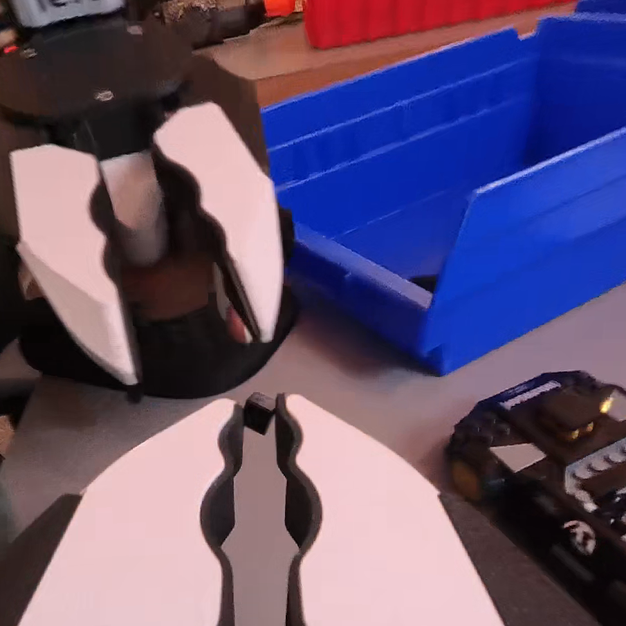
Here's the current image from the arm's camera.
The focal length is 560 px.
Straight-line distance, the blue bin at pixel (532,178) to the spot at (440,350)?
8.6 centimetres.
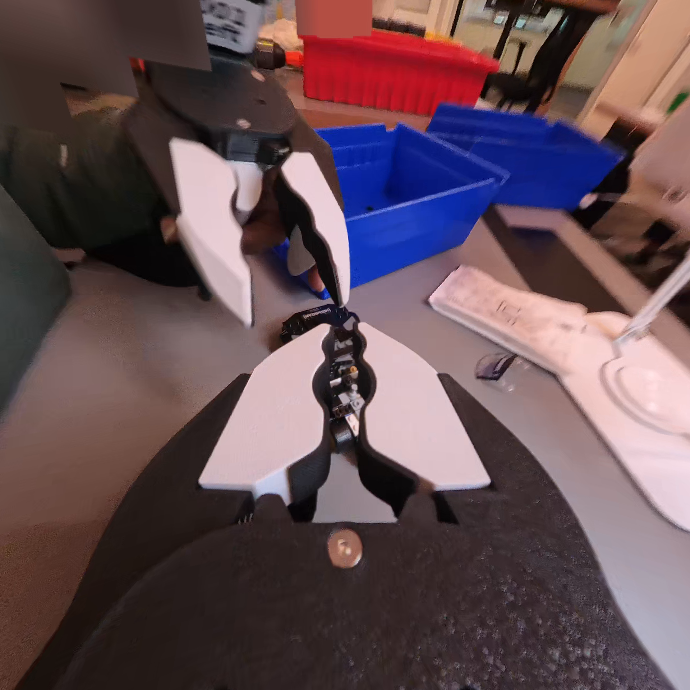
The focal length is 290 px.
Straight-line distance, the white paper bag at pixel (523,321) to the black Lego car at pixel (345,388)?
24.8 centimetres.
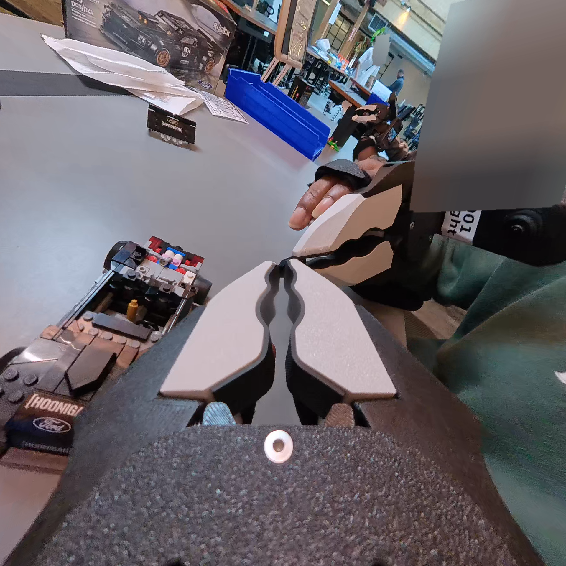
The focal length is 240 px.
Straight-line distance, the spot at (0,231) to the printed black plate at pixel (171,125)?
26.5 centimetres.
